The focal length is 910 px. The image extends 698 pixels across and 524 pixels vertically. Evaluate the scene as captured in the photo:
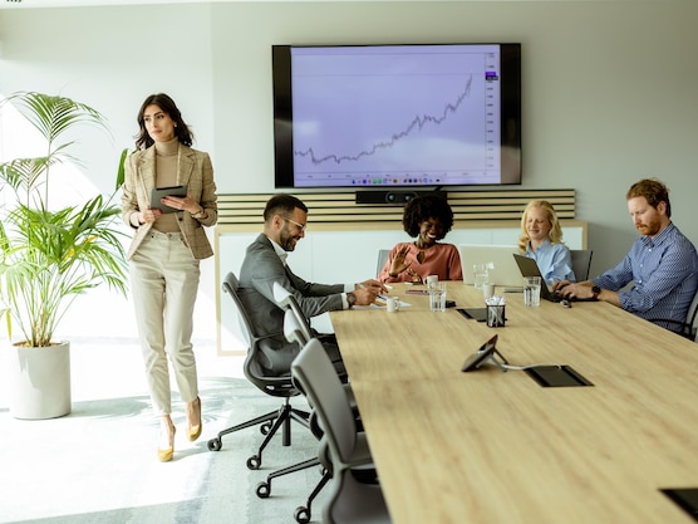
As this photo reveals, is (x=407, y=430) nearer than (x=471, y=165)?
Yes

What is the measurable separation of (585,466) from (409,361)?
1279 mm

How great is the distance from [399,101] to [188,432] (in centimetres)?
365

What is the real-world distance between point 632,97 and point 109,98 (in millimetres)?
4499

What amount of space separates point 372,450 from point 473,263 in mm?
3213

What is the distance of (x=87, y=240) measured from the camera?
215 inches

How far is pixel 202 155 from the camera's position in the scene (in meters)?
4.94

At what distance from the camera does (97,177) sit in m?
7.99

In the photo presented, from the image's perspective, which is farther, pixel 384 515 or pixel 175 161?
pixel 175 161

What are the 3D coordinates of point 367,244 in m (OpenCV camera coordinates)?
(0.15, -0.15, 7.50)

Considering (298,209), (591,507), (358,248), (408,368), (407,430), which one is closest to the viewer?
(591,507)

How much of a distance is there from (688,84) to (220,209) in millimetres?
4138

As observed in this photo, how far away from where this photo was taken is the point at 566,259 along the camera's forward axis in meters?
5.53

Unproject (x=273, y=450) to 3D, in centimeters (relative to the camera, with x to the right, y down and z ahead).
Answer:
(-41, 101, 485)

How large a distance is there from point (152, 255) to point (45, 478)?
3.99ft

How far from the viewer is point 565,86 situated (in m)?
7.68

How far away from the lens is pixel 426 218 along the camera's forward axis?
18.3 feet

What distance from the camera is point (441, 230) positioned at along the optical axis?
5.60 m

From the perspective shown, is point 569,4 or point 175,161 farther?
point 569,4

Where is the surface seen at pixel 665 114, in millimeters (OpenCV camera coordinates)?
(2731, -1265, 7760)

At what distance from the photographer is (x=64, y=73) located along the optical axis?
308 inches

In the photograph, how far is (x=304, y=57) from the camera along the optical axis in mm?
7468

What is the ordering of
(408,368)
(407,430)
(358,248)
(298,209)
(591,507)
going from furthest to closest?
(358,248) → (298,209) → (408,368) → (407,430) → (591,507)
